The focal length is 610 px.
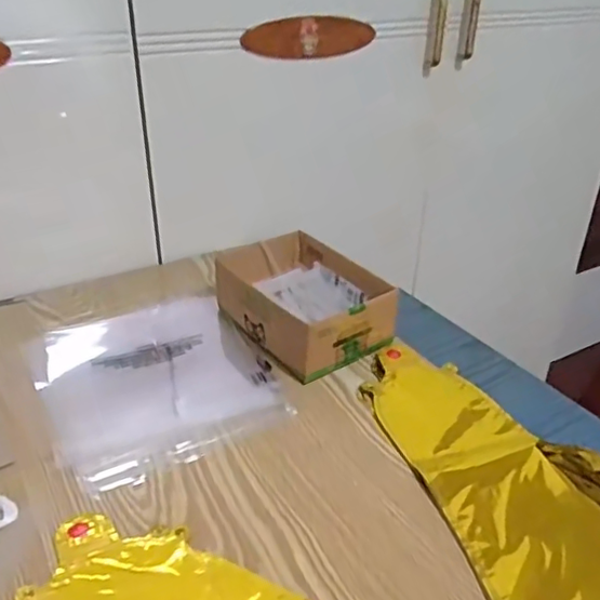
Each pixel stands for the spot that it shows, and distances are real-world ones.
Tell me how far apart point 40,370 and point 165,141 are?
1.085 feet

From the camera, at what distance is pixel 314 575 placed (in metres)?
0.432

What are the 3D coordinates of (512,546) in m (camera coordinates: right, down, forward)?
(0.155, 0.180, 0.445)

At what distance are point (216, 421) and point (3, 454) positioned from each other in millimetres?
183

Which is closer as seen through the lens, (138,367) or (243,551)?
(243,551)

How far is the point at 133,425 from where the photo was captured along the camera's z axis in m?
0.566

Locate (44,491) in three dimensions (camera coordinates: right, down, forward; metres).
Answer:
(-0.204, 0.153, 0.493)

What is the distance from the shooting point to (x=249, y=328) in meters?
0.673

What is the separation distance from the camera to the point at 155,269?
81.7cm

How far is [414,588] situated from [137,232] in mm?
573

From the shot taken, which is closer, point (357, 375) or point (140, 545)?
point (140, 545)

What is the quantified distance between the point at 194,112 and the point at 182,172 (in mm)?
79

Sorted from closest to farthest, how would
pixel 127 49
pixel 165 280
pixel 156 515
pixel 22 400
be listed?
pixel 156 515
pixel 22 400
pixel 127 49
pixel 165 280

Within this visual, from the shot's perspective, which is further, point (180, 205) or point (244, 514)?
point (180, 205)

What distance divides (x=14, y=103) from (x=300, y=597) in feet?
1.998

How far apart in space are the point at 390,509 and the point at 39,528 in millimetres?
267

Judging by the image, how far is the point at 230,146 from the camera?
850 millimetres

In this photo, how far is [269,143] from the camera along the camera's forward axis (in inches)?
34.84

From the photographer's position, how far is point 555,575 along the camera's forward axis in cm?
42.6

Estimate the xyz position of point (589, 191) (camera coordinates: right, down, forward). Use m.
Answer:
(0.636, -0.237, 1.341)

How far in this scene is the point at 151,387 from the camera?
606mm

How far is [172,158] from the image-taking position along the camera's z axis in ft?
2.637

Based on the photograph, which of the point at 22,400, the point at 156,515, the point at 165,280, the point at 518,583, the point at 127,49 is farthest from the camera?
the point at 165,280
